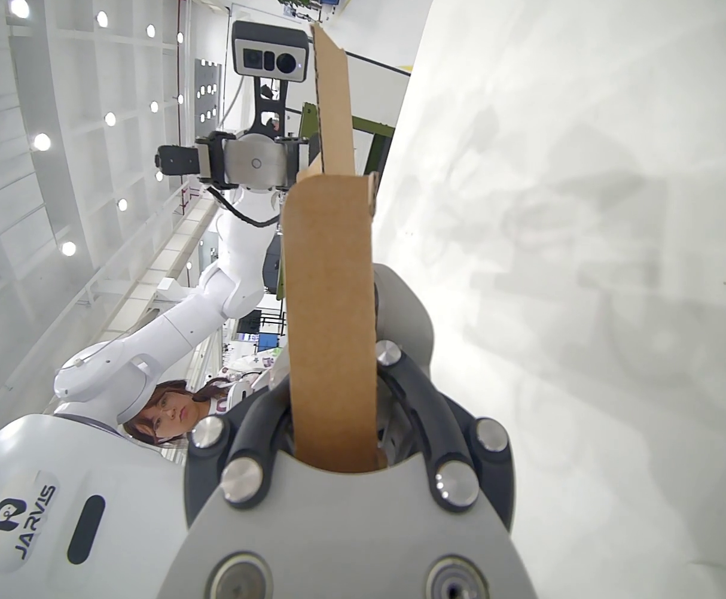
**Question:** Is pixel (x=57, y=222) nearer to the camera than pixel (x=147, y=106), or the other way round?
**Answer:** Pixel (x=57, y=222).

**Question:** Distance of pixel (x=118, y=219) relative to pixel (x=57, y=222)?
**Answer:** 1.17 m.

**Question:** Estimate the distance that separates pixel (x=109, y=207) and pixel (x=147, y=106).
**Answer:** 2.16 m.

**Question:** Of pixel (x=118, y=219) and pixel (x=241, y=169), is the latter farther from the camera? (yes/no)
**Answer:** No.

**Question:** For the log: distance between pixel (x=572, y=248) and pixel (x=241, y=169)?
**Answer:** 0.29 m.

